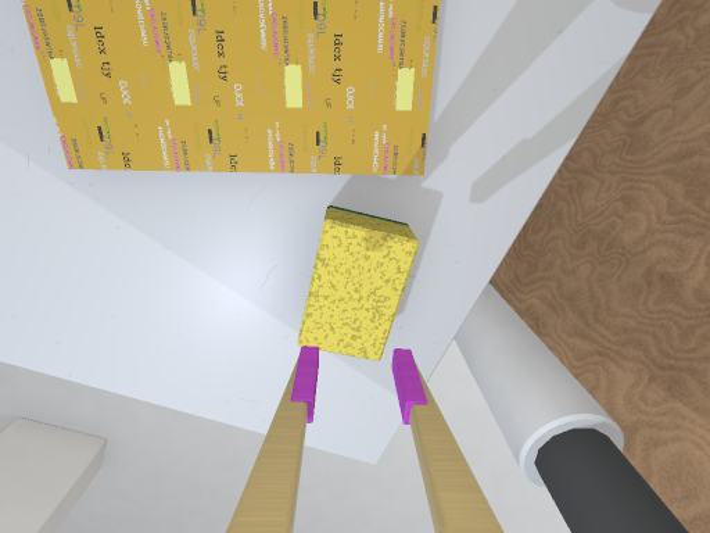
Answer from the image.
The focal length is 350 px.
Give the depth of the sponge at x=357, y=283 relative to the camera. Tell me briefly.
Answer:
Estimated at 0.209 m.
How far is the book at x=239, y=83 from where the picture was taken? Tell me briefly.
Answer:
Maybe 0.193 m.
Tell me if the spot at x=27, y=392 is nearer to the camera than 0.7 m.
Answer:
No.
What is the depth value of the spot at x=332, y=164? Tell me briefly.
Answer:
0.210 m.
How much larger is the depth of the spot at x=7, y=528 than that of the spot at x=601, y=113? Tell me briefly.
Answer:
by 0.204 m
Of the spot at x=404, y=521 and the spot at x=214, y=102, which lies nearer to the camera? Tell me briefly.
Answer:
The spot at x=214, y=102 is nearer the lens.
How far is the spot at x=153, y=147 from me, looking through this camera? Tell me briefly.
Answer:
The depth is 0.204 m.
